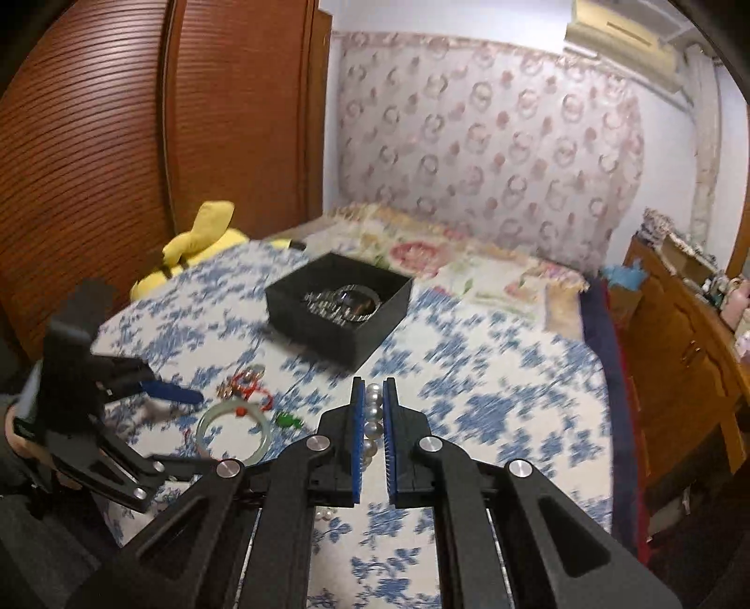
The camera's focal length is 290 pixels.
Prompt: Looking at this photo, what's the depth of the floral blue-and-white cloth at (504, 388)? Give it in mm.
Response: 284 millimetres

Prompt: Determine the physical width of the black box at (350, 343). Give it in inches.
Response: 6.1 inches

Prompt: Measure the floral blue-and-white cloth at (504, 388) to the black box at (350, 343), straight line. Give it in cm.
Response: 17.2 centimetres

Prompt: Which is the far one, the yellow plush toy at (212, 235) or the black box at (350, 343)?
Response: the yellow plush toy

